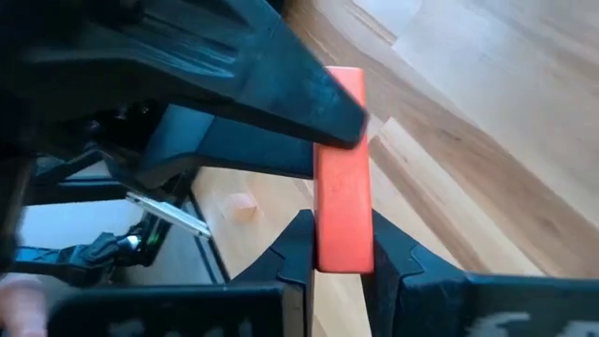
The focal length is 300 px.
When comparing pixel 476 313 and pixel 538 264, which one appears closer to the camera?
pixel 476 313

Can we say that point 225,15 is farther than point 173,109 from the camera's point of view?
No

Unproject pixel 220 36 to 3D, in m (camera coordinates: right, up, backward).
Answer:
(-0.021, 0.033, -0.075)

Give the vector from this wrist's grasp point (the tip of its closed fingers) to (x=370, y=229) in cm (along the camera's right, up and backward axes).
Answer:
(0.7, 0.2, 2.7)

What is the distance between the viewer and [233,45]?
0.076m

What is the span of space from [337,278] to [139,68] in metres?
0.303

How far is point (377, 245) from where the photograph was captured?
77 mm

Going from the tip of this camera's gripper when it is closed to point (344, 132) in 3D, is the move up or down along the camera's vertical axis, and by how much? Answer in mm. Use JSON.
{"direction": "up", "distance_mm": 28}

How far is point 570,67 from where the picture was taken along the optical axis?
195 millimetres

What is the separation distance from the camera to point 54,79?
6.7 cm

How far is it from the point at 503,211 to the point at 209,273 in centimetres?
43.9

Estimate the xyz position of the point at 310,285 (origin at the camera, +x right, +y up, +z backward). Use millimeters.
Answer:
(1, -27, -69)

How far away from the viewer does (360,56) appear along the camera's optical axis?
30.0 cm

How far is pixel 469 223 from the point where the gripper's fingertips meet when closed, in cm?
17.7

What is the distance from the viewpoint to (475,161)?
0.767 ft

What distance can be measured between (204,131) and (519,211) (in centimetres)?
22.1

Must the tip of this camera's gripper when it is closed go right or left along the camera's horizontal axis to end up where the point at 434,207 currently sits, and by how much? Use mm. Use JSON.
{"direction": "right", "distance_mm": 100}

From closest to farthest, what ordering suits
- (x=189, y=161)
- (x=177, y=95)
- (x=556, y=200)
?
(x=177, y=95), (x=189, y=161), (x=556, y=200)

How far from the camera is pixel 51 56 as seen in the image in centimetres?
6.3

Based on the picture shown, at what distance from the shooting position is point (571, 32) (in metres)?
0.194

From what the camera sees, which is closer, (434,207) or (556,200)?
(556,200)

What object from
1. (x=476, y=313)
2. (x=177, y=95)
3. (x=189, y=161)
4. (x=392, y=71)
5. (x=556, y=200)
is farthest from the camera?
(x=392, y=71)

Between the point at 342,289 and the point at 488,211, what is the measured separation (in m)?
0.168

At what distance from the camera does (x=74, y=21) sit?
6.3cm

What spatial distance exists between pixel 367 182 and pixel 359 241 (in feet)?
0.053

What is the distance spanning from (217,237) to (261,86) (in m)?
0.450

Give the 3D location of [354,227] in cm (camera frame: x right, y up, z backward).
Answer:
(1.3, -1.5, -7.9)
